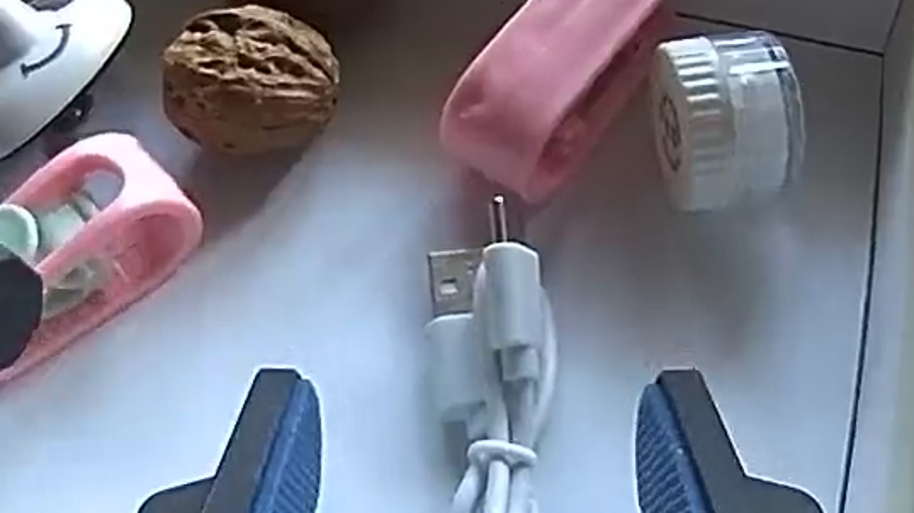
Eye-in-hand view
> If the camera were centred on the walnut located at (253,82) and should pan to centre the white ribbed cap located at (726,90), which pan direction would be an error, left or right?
left
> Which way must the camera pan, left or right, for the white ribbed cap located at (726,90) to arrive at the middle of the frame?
right
